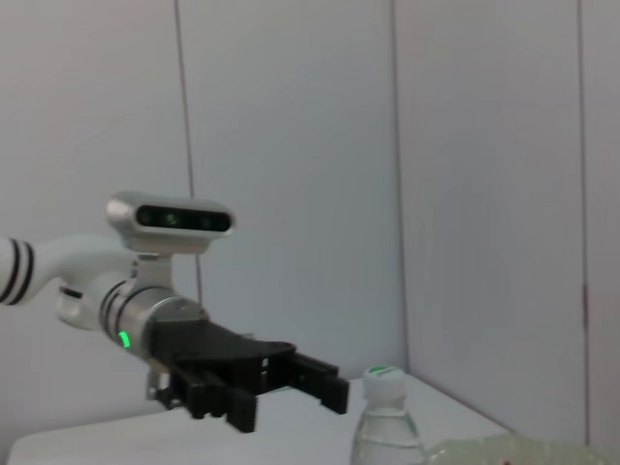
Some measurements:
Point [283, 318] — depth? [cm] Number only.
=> 93.3
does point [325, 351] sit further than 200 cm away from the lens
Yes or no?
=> No.
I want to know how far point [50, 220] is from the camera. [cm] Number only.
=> 79.7
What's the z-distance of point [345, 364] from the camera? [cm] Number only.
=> 97.7
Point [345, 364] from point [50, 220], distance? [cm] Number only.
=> 50.3
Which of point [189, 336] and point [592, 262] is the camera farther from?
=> point [592, 262]
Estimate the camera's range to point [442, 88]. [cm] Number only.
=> 83.3
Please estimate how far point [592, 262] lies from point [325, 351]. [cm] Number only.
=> 47.7
